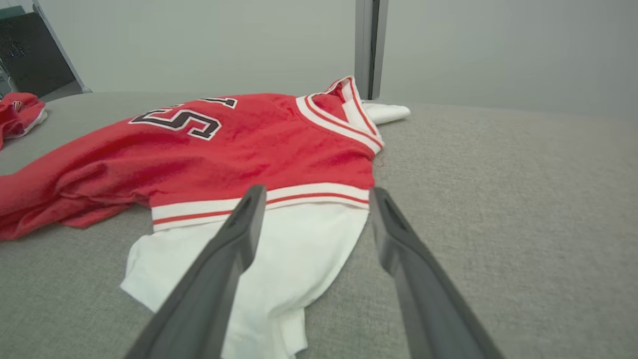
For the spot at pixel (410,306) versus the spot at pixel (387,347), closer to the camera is the spot at pixel (410,306).
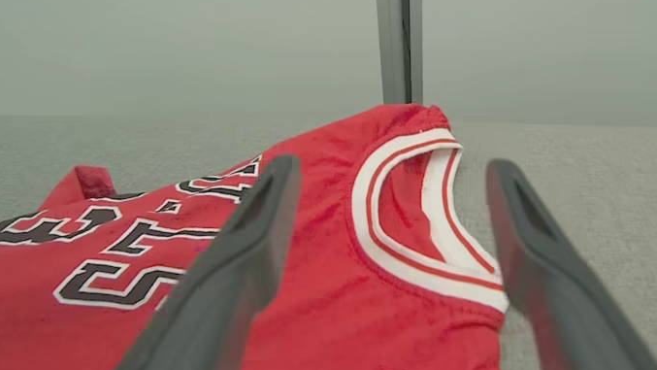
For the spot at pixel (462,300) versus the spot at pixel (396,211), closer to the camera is the spot at pixel (462,300).
